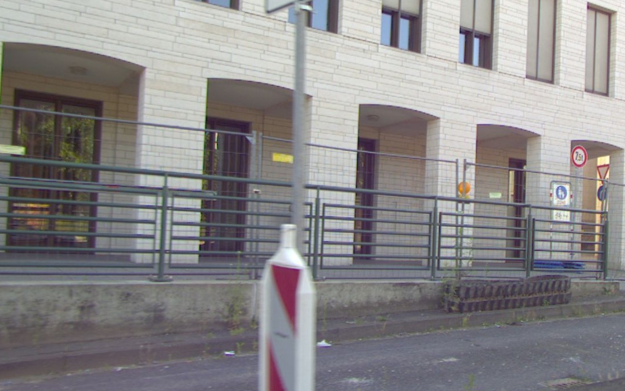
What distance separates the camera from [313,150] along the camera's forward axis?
13.7 meters

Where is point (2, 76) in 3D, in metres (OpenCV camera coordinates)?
(-6.56, -2.43, 13.61)

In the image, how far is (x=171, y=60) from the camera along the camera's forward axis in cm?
1237

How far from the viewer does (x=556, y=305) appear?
917 cm

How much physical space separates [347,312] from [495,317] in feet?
7.31

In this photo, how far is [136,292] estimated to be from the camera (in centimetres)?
684

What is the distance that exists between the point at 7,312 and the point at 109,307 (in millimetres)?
947

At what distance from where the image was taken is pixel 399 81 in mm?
14801

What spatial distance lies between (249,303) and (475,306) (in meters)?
3.32

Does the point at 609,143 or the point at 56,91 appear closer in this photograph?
the point at 56,91

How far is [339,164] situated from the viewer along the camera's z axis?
14.0 metres

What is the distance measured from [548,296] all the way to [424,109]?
23.0 ft

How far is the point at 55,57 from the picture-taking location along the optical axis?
12.7 m

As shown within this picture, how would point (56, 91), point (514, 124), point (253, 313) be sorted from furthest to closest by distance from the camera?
point (514, 124) > point (56, 91) > point (253, 313)

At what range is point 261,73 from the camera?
520 inches

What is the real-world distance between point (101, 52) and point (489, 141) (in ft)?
40.6

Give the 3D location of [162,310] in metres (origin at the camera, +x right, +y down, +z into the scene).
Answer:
(-1.67, 1.24, 6.96)

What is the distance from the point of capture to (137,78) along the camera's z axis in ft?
40.5

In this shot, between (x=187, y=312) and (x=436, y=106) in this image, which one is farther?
(x=436, y=106)

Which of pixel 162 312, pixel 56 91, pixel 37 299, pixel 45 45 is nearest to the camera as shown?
pixel 37 299

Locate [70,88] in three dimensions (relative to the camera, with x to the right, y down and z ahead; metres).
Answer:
(-5.40, -2.29, 14.20)

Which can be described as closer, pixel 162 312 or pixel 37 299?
pixel 37 299

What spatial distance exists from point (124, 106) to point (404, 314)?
9.40m
